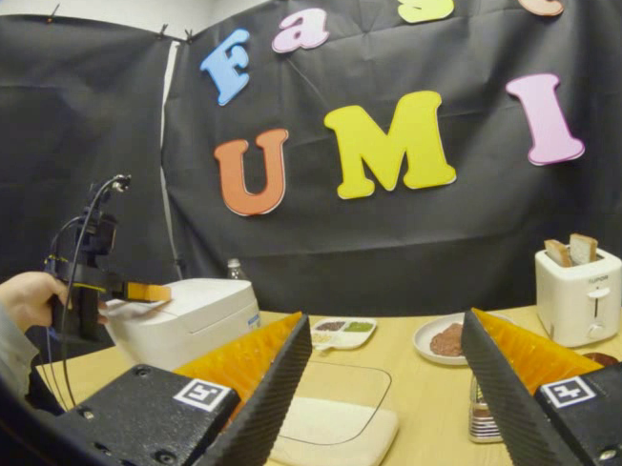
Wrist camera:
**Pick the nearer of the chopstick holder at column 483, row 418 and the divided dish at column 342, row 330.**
chopstick holder

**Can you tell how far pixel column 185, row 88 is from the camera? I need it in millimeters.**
1166

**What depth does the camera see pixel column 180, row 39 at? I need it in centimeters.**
119.1

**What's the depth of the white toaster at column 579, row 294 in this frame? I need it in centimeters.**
32.3

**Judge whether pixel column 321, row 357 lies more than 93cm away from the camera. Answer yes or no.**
no

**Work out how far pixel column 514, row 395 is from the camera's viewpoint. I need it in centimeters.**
7.0

